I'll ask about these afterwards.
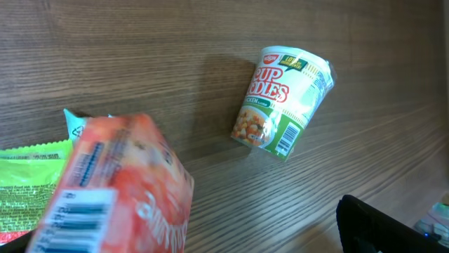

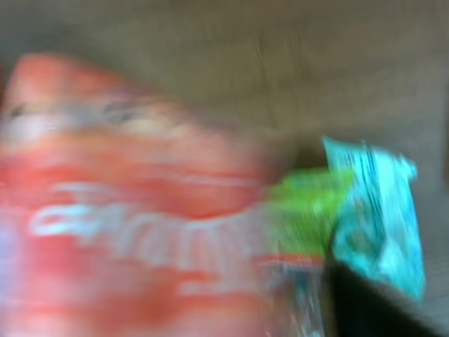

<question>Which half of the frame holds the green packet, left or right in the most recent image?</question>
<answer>right</answer>
